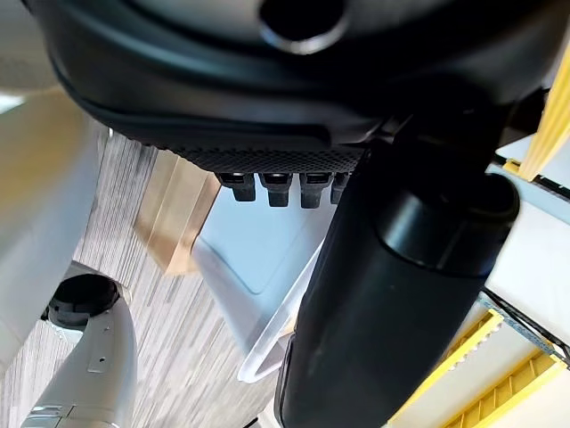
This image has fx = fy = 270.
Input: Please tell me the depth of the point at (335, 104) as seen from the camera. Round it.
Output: around 5 cm
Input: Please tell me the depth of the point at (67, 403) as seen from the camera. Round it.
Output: around 27 cm
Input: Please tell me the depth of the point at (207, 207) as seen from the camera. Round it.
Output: around 57 cm
